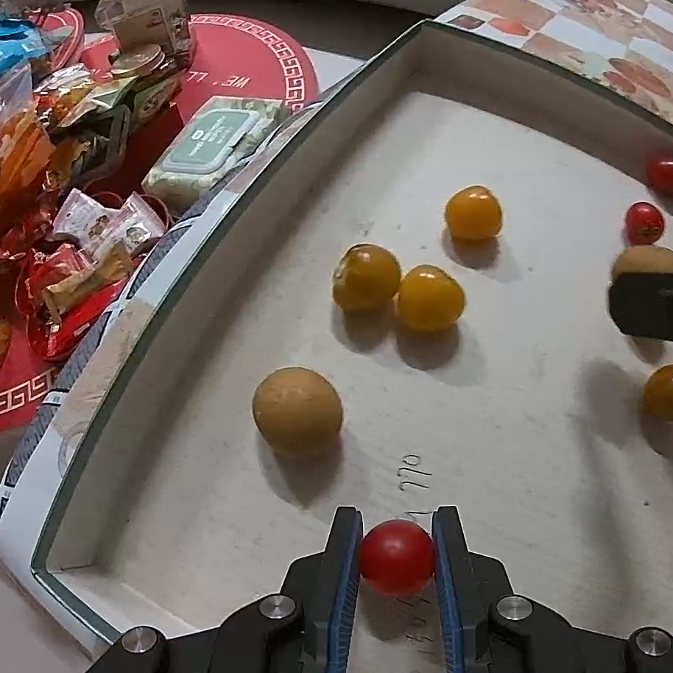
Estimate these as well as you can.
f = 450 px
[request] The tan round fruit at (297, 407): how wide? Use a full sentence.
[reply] The span of the tan round fruit at (297, 407) from edge to edge is 2.4cm.
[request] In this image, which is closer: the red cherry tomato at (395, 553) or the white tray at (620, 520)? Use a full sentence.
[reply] Out of the red cherry tomato at (395, 553) and the white tray at (620, 520), closest to the camera is the red cherry tomato.
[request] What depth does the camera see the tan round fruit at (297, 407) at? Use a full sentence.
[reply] Measured from the camera, the tan round fruit at (297, 407) is 12.1cm away.
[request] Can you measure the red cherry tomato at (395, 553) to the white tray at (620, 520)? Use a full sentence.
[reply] Measured in 3D, the distance from the red cherry tomato at (395, 553) to the white tray at (620, 520) is 8.7cm.
